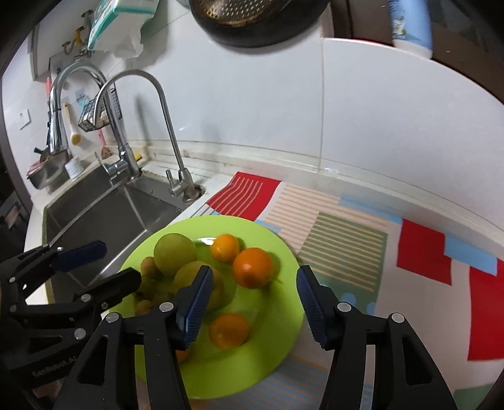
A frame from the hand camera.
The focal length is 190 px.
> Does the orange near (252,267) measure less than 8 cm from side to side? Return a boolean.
True
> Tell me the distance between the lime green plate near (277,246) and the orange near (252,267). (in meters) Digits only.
0.052
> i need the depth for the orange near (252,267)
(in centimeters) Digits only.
17.3
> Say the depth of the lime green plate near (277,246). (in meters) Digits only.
0.216
